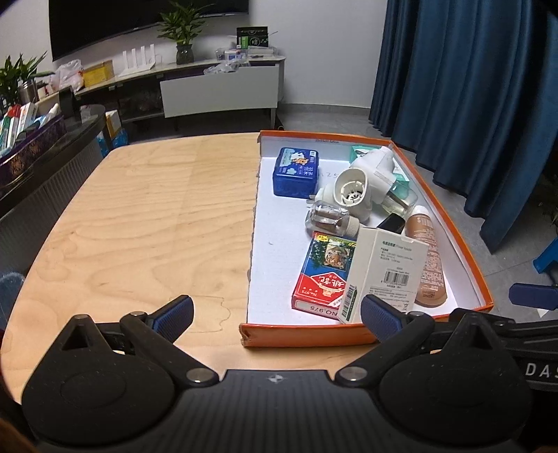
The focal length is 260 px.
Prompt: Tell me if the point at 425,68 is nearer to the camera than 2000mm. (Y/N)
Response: Y

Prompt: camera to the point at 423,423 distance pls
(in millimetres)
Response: 37mm

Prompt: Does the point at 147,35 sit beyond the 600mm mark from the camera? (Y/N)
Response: Y

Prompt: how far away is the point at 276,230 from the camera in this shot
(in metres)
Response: 0.301m

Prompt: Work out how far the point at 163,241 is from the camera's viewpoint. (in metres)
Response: 0.284m

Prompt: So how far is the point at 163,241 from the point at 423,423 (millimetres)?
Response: 299mm

